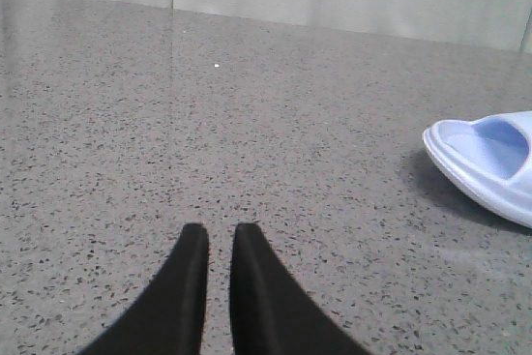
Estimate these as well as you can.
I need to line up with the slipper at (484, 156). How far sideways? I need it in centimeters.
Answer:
16.3 cm to the right.
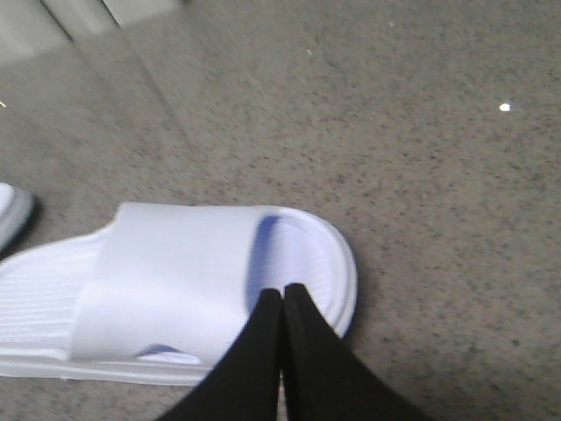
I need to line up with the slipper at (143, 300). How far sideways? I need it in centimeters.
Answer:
6.3 cm to the left.
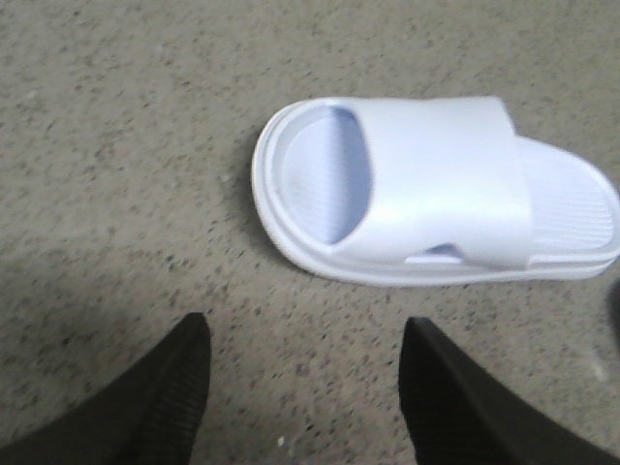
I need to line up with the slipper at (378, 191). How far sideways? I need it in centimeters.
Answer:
3.1 cm to the right.
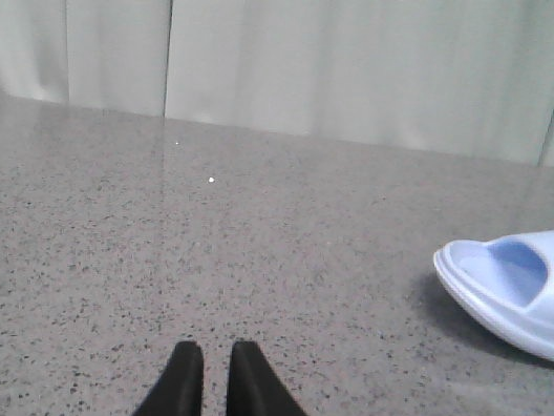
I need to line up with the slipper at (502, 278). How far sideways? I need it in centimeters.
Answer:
16.5 cm to the right.
